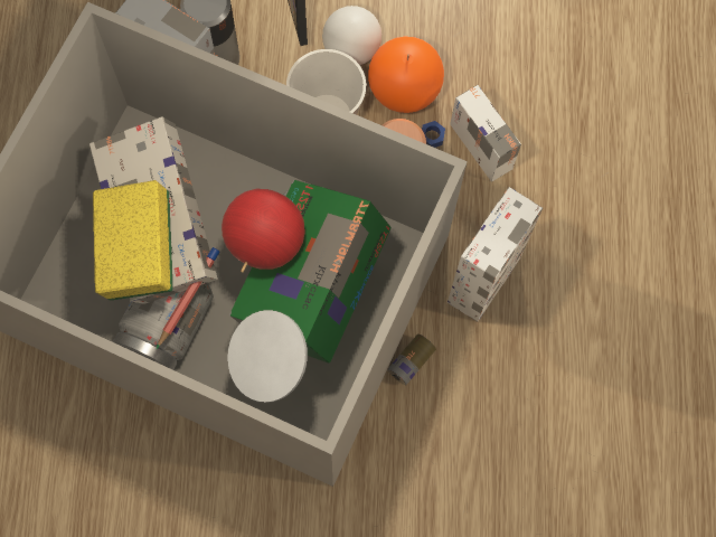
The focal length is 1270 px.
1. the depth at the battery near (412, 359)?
Approximately 133 centimeters
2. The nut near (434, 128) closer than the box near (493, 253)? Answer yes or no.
No
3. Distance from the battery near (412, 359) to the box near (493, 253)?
Approximately 17 centimeters
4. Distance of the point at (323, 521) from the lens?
Approximately 131 centimeters
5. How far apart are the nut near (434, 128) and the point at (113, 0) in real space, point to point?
Approximately 40 centimeters
